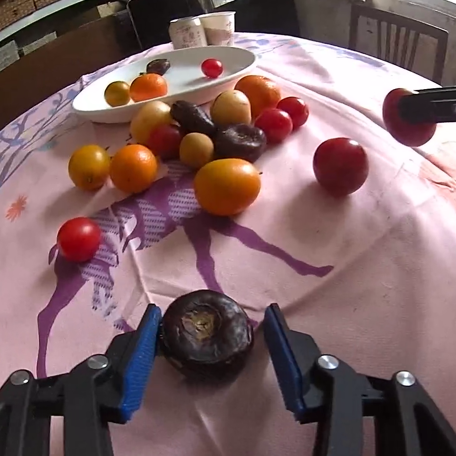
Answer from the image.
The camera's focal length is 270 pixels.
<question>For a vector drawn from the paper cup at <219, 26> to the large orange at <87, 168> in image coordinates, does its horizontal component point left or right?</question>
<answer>Left</answer>
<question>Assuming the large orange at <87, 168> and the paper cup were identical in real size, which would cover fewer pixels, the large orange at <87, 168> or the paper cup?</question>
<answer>The paper cup</answer>
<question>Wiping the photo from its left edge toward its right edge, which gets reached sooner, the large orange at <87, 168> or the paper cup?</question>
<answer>The large orange</answer>
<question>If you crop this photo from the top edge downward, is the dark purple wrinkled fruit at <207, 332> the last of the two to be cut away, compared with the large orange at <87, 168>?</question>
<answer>Yes</answer>
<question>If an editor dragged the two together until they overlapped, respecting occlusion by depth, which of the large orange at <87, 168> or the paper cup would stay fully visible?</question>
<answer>The large orange</answer>
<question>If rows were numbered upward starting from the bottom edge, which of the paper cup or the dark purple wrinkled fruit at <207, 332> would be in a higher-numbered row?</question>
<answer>The paper cup</answer>
